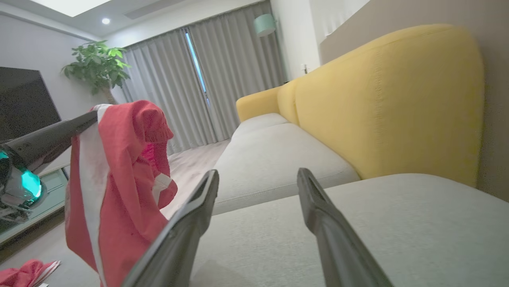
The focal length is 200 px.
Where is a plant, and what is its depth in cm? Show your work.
Position in the image: (98, 67)
Edge pixels: (72, 53), (124, 79)
Size in pixels = √((124 - 72)² + (79 - 53)²) = 58 px
Actual size ≈ 77.7 cm
Depth = focal length · actual size / size in pixels = 200 · 77.7 / 58 = 267.9 cm
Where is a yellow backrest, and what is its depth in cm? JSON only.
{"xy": [389, 103], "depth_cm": 48.6}
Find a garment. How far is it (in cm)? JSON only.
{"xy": [37, 268], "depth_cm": 39.1}
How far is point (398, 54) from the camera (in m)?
0.46
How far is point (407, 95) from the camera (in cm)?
47.3
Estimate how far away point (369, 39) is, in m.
0.94
